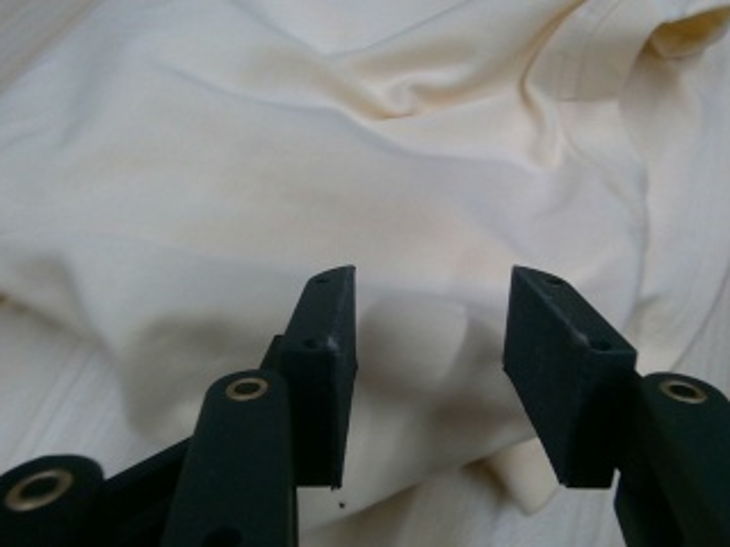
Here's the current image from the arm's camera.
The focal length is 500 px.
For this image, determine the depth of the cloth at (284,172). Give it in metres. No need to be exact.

~0.18 m

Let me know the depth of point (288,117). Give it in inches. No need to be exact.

~7 in

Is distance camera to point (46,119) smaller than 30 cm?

yes

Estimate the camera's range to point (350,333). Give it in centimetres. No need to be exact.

~9 cm

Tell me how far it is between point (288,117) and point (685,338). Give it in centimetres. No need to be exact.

~16 cm

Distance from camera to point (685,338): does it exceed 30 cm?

no

